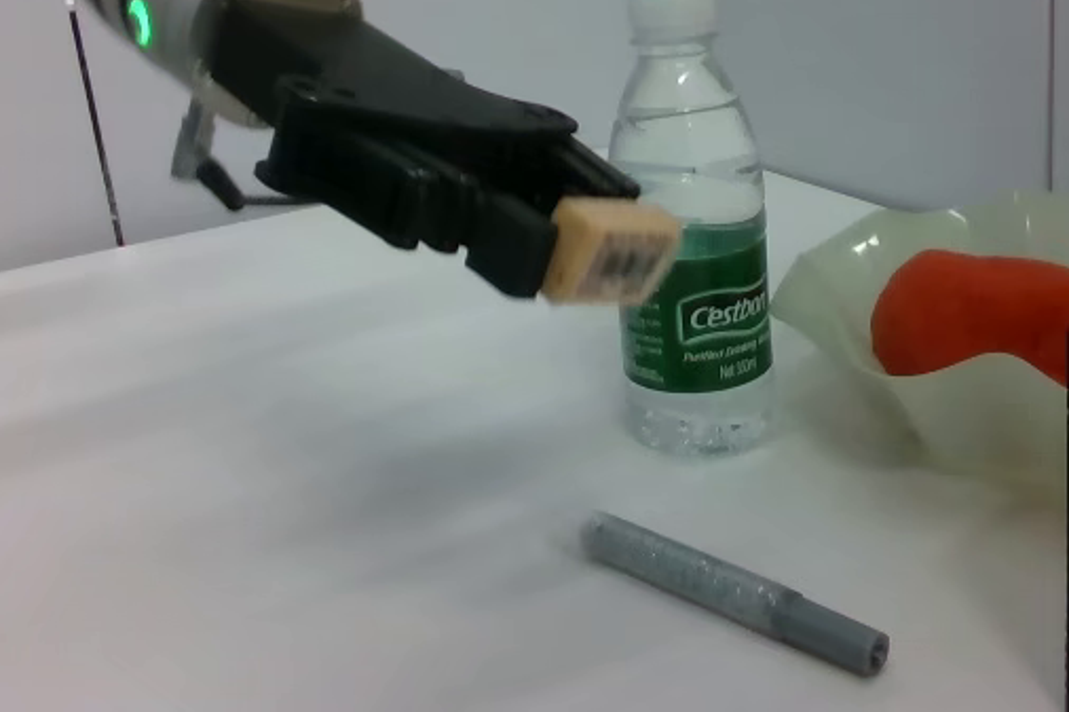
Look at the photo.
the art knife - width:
1.5 cm
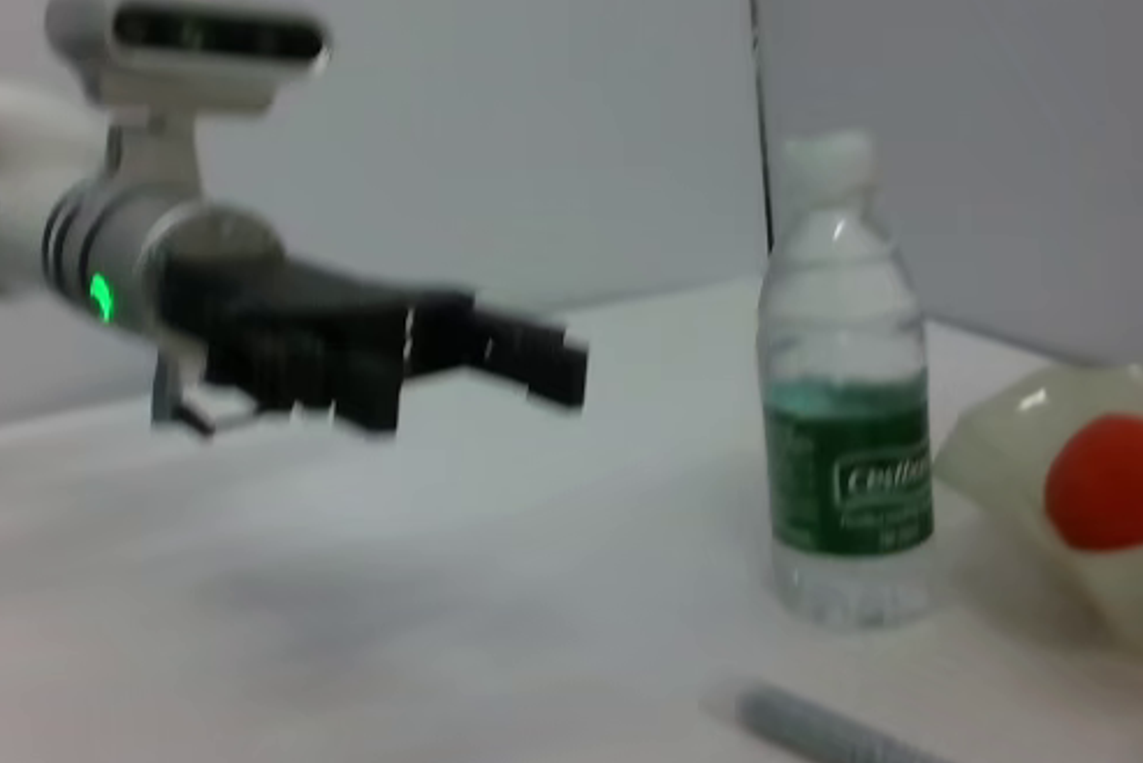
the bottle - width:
5.9 cm
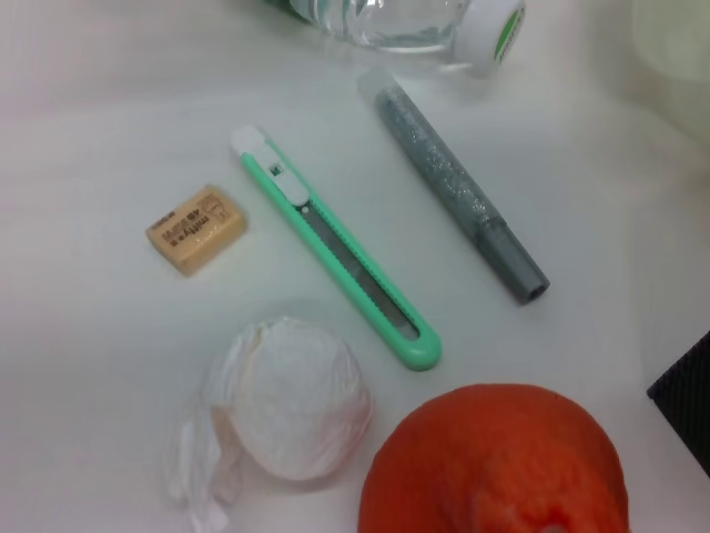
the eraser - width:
2.3 cm
